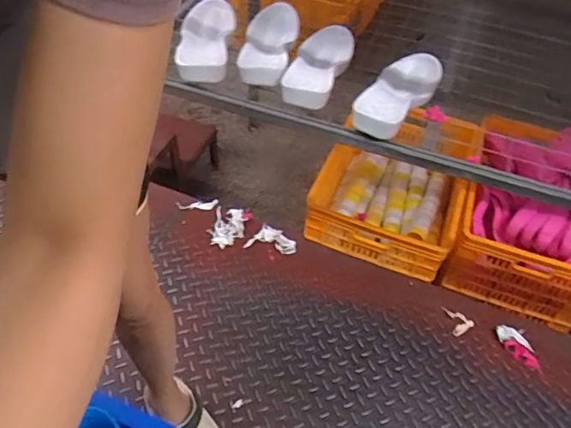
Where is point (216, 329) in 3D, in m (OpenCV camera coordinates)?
(-0.158, 0.264, 1.136)

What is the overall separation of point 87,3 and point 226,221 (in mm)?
1105

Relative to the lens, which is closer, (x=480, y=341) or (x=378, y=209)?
(x=480, y=341)

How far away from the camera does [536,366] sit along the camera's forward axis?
1.088 metres

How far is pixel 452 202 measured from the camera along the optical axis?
1.565 metres

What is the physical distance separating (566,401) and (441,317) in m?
0.298

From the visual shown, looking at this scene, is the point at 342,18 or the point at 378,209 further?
the point at 342,18

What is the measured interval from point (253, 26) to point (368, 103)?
0.363m

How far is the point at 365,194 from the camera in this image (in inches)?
68.12

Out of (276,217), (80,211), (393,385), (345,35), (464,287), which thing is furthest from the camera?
(276,217)

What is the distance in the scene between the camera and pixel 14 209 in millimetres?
251

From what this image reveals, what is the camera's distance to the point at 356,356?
1103 millimetres

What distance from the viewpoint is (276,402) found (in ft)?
3.382

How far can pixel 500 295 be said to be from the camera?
1.533m

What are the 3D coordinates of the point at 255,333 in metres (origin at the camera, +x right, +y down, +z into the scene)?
(-0.068, 0.272, 1.138)

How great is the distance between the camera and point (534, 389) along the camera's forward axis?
1054 mm

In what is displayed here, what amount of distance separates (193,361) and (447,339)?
0.568 metres

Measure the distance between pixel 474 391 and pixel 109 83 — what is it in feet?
3.449

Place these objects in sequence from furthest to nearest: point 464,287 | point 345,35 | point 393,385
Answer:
point 464,287 → point 345,35 → point 393,385

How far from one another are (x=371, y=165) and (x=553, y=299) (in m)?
0.723

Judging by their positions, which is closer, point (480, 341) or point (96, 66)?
point (96, 66)

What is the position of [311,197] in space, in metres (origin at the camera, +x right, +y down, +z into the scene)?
(0.076, -0.049, 1.469)

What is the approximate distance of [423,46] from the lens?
1.234 metres
